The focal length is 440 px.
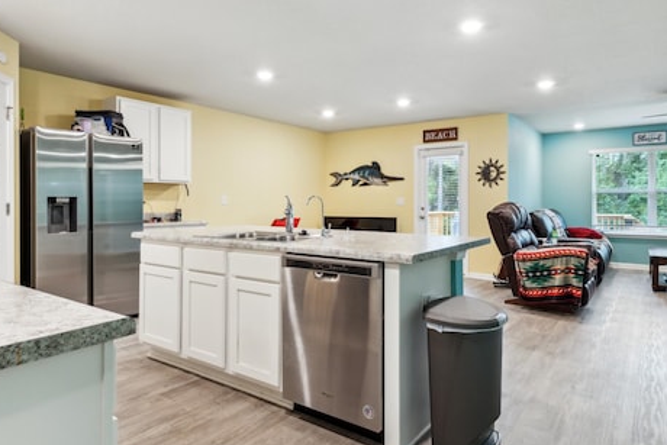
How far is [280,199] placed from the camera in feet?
23.4

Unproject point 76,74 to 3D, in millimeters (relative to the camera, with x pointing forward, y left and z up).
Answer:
(4469, 2585, 1493)

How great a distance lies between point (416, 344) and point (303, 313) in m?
0.60

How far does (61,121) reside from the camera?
4556 mm

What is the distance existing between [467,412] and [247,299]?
4.37 feet

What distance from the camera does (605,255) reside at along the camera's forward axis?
5874 mm

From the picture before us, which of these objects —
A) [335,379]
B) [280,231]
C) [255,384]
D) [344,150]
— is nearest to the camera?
[335,379]

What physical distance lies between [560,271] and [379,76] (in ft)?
8.77

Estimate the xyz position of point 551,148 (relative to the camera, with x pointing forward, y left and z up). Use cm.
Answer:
(796, -407, 138)

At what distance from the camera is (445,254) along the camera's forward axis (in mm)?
2241

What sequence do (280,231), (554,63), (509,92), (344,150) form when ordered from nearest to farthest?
(280,231), (554,63), (509,92), (344,150)

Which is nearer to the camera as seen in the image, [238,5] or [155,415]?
[155,415]

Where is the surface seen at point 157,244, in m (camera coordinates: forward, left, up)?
(3.15, 1.24, -0.15)

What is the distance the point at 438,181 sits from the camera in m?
6.91

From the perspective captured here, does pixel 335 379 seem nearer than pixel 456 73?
Yes

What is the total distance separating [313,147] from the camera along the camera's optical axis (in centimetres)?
778

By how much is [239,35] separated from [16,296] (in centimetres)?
292

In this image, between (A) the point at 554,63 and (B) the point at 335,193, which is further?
(B) the point at 335,193

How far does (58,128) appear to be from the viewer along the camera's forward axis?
179 inches

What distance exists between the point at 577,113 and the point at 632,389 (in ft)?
15.6

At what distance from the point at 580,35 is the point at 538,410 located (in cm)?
278

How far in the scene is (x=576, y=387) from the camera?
8.81 feet

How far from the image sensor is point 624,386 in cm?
269
